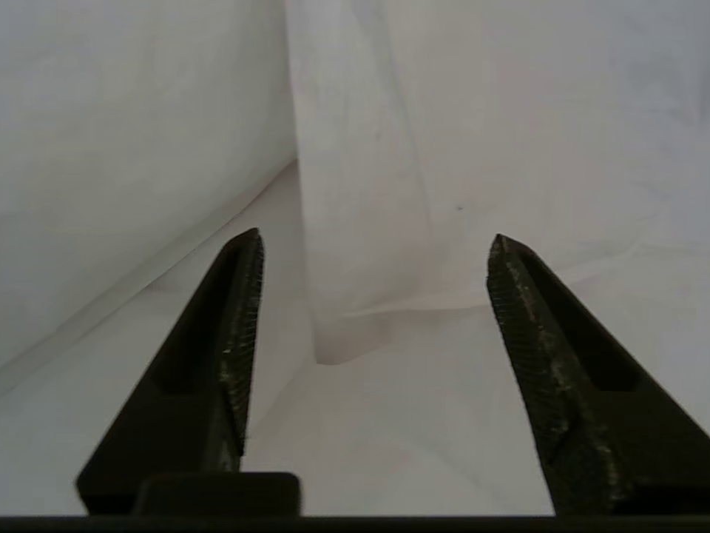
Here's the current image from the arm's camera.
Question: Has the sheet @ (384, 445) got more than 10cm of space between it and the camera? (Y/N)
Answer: Y.

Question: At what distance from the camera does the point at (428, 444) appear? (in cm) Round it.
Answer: 22cm.

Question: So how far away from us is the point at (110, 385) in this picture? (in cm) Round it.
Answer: 24cm.

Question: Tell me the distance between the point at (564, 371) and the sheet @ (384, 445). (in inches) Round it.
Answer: 6in.

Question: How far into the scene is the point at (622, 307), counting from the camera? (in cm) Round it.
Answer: 26cm.

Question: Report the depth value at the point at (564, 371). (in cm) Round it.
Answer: 8cm.

